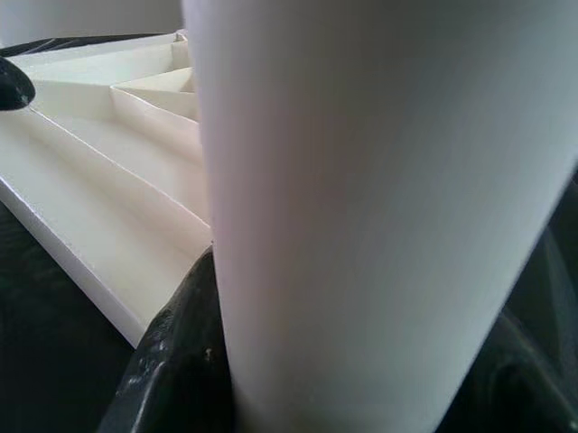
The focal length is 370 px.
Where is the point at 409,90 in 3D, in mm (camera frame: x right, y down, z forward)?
(14, -14, 43)

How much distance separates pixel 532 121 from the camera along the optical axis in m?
0.046

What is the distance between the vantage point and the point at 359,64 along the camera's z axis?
0.140 ft

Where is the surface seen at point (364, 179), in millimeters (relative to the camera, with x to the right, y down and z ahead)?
(10, -4, 48)

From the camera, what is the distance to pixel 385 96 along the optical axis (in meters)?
0.044

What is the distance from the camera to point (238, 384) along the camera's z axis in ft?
0.194

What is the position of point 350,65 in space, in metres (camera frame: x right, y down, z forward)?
(0.007, -0.017, 0.043)

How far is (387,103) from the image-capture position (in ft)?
0.145

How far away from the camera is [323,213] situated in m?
0.051

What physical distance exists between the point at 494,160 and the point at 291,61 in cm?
2.9

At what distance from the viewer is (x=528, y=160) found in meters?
0.048

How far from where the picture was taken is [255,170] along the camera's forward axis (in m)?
0.052

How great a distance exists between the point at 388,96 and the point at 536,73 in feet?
0.057

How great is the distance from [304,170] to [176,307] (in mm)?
35

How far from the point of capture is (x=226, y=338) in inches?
2.34
